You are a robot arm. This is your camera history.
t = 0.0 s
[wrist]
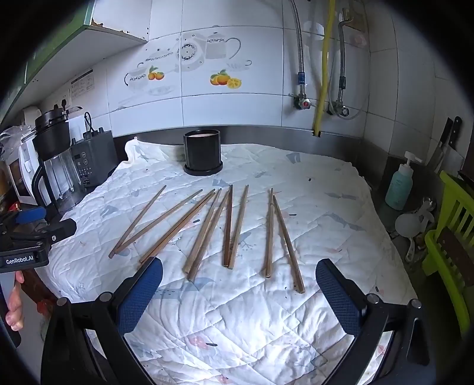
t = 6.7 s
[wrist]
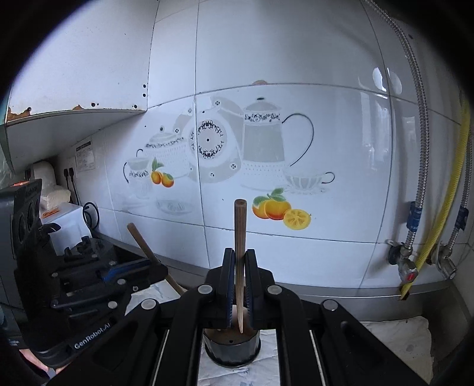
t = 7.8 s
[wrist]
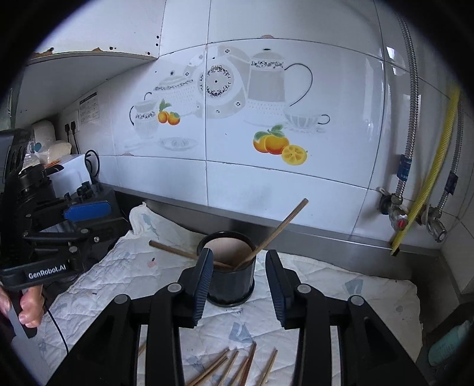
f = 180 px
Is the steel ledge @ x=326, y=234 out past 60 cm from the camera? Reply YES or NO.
NO

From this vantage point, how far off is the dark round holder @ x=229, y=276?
27.0 cm

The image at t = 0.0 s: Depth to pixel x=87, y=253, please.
24.0 cm

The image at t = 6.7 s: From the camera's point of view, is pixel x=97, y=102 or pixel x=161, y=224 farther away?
pixel x=161, y=224

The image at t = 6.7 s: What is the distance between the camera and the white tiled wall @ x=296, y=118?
24.1 cm

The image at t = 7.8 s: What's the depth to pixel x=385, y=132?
22.4 cm

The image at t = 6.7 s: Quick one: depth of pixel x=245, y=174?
29.7 cm

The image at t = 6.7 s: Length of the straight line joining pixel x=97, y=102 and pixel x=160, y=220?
29.4 cm

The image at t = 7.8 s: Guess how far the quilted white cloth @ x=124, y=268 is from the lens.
37.0 cm

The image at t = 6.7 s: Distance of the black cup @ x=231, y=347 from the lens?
21.8 cm

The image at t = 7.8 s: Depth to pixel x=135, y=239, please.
45.7 cm

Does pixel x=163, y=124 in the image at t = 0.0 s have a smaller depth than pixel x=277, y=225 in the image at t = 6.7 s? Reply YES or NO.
NO

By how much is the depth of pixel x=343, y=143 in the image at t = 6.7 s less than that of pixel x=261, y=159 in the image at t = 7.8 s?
10.4 cm

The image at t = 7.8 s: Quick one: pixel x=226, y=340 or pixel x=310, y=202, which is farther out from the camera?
pixel x=310, y=202

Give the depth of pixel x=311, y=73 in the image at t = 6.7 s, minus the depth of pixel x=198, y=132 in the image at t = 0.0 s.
-30.8 cm

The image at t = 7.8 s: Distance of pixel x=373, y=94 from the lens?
20.2 cm

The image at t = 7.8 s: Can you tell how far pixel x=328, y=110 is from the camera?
24.8 cm

